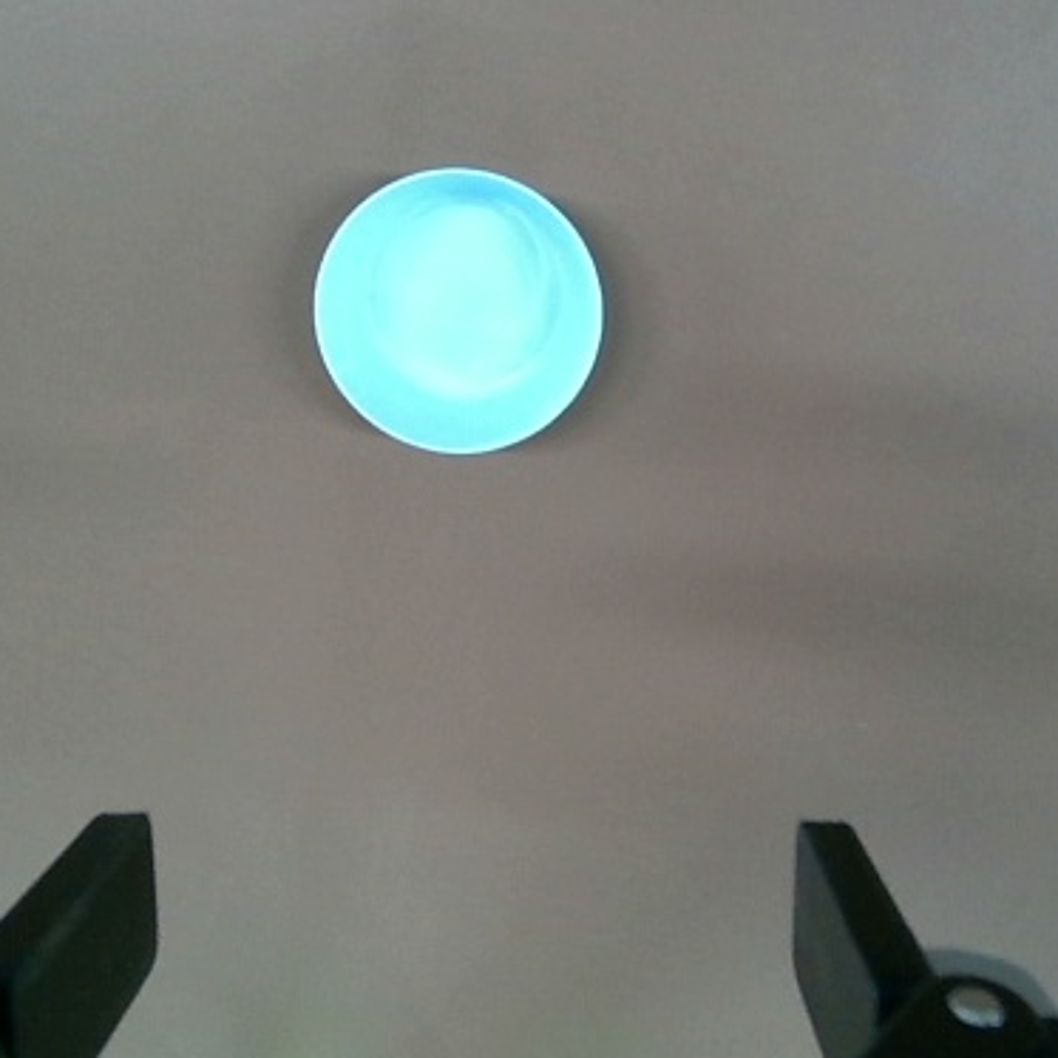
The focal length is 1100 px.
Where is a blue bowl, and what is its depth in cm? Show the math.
Position in the image: (458, 287)
Endpoints: (355, 208), (560, 413)
Size in the image = √((560 - 355)² + (413 - 208)²) = 290 px
Actual size ≈ 12.1 cm
Depth = focal length × actual size / size in the image = 1100 × 12.1 / 290 = 45.9 cm
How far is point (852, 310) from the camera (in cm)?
50.0
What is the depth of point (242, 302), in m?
0.50
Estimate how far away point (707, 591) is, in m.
0.54
